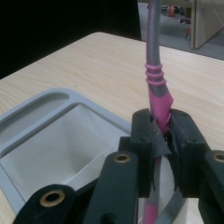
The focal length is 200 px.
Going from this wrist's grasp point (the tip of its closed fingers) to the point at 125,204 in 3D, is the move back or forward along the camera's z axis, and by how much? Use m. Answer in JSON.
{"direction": "back", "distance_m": 0.060}

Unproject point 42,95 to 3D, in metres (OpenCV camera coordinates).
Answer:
(-0.060, -0.014, 0.188)

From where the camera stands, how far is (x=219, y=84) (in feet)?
1.021

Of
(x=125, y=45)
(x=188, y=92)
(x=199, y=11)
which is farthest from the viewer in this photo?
(x=199, y=11)

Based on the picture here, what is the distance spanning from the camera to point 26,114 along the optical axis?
18.3 cm

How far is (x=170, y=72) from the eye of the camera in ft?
1.204

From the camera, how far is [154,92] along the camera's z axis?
0.089m

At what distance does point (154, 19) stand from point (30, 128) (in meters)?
0.115

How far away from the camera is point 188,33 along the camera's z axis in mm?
1810

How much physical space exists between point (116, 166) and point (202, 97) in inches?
10.86

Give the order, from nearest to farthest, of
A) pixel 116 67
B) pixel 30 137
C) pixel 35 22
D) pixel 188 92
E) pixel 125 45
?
pixel 30 137, pixel 188 92, pixel 116 67, pixel 125 45, pixel 35 22

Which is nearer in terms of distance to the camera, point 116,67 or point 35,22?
point 116,67

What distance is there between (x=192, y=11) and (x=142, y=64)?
50.28 inches

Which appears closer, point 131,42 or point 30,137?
point 30,137

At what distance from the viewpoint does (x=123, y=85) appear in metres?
0.369

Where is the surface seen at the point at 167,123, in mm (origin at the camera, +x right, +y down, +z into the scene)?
(26, 5, 91)

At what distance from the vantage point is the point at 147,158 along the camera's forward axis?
7.1 centimetres

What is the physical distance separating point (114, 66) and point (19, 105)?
10.64 inches

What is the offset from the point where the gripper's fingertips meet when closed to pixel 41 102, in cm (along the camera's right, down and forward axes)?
(-8.6, -1.5, 7.8)

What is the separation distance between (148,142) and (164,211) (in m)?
0.028

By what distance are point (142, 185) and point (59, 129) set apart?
0.382ft

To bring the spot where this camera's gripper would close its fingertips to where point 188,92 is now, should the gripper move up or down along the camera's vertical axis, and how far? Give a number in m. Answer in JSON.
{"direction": "up", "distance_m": 0.039}

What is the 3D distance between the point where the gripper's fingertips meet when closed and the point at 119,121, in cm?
3.5

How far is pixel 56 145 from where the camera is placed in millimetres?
185

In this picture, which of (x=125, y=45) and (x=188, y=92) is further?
(x=125, y=45)

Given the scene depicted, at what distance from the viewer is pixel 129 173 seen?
0.199ft

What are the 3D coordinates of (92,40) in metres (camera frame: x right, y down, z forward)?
(-0.051, -0.189, 0.548)
